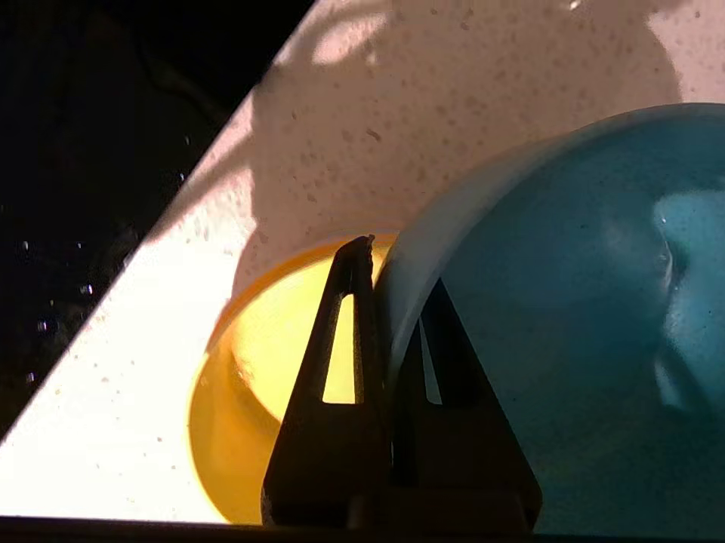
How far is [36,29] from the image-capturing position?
0.515ft

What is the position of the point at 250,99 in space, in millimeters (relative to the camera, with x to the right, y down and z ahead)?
(-41, -62, 176)

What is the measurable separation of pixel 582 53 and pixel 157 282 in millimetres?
183

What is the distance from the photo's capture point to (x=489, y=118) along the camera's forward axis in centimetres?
19.2

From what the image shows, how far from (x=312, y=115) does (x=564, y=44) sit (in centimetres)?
9.6

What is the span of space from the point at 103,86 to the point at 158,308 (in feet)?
0.278

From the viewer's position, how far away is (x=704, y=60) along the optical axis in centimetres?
19.5

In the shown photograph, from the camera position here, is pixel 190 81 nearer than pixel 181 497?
Yes

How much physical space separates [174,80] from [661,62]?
0.180 meters

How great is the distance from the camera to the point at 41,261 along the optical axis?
0.589 ft

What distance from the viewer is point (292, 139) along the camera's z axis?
183 mm

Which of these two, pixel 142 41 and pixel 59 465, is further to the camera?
pixel 59 465

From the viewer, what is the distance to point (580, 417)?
17.2 centimetres

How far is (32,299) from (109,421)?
6.1cm

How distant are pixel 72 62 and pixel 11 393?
5.28 inches

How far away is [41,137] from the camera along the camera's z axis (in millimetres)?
167

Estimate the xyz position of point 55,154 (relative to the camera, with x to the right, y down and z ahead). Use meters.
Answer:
(-0.110, -0.042, 0.170)

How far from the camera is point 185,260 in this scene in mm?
190

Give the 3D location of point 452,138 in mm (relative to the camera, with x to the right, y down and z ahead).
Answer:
(34, -51, 192)

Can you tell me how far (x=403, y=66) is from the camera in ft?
0.596

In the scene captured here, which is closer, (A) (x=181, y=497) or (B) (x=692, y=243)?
(B) (x=692, y=243)
